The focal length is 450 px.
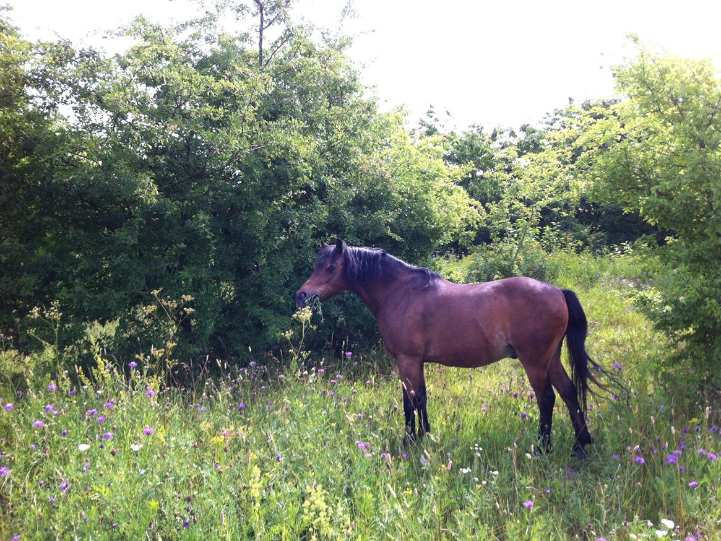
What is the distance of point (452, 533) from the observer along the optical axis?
104 inches

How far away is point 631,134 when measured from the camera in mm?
5404

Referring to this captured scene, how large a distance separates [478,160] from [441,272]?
12.3m

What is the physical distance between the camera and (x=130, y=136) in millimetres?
5689

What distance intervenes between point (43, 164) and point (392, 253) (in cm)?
508

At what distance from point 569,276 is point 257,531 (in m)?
10.6

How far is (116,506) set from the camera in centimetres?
278

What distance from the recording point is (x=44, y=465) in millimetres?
3351

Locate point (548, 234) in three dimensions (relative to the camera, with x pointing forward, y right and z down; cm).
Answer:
(1335, 552, -107)

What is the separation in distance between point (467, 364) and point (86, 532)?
10.6ft

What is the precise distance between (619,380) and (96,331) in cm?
678

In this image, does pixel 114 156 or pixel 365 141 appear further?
pixel 365 141

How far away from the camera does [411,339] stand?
4.38m

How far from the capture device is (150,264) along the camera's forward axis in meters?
5.89

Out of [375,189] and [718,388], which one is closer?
[718,388]

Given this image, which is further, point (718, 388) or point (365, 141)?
point (365, 141)

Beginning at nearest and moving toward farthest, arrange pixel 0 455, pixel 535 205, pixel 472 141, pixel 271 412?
pixel 0 455, pixel 271 412, pixel 535 205, pixel 472 141

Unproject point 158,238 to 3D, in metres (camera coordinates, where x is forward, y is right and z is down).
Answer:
(6.01, -2.67, -0.43)

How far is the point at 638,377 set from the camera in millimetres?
5533

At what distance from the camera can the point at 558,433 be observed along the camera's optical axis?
4276 mm

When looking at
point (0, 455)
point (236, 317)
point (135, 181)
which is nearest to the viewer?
point (0, 455)

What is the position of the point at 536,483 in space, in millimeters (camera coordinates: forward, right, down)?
(3509, 1365, 1651)

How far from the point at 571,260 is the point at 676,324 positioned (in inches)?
324
